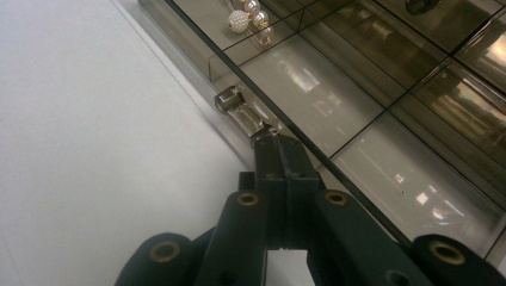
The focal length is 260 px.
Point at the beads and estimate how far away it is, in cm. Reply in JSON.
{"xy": [246, 16], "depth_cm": 15.9}
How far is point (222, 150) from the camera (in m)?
0.122
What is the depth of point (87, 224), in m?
0.102
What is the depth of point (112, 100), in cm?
12.8
